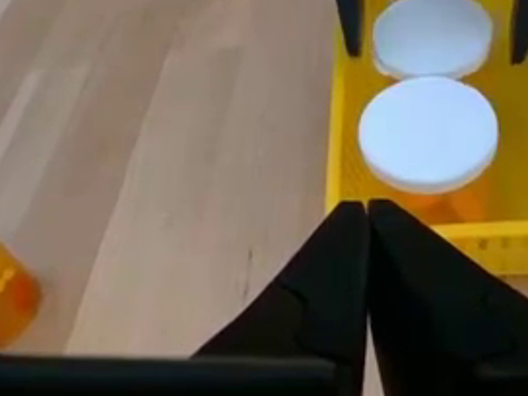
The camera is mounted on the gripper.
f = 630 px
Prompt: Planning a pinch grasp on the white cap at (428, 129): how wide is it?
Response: 44 millimeters.

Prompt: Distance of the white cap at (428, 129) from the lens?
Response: 205 millimeters.

